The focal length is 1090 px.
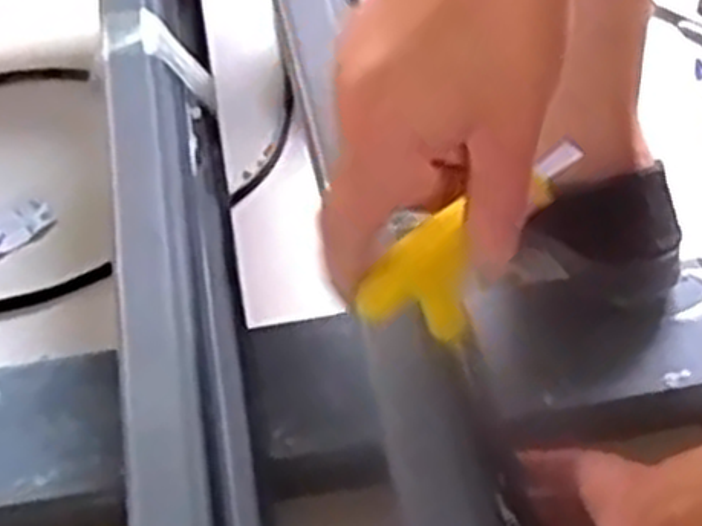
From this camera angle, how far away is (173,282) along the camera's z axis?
2.258ft

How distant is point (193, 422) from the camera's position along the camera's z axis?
2.054 feet

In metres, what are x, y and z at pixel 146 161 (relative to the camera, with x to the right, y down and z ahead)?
(-0.128, -0.064, 0.749)

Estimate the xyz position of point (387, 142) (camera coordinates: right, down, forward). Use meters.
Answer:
(0.013, -0.038, 0.361)

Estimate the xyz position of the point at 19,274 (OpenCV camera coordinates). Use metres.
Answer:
(-0.240, 0.011, 0.869)

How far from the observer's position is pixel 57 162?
3.062 feet

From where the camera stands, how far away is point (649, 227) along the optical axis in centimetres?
67.7

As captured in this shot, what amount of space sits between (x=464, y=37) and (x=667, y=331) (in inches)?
15.69

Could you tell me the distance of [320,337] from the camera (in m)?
0.733

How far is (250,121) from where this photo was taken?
0.996 meters

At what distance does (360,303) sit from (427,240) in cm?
3.3

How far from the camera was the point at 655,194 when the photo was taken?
2.215 feet

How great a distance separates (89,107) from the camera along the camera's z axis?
96.6 cm

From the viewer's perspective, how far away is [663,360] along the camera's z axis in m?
0.686
